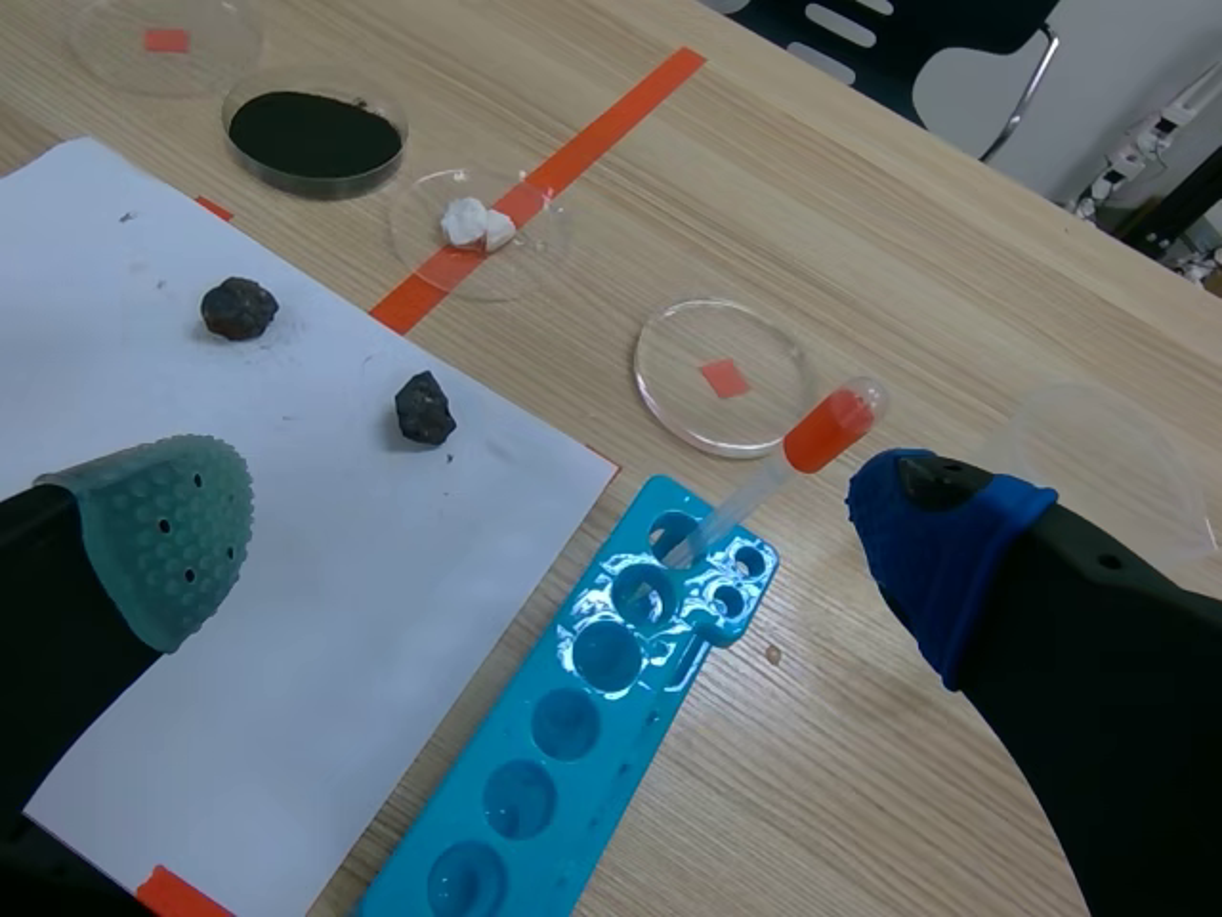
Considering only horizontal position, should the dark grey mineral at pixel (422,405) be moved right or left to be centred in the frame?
right
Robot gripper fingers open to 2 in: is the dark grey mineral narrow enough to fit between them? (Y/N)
Y
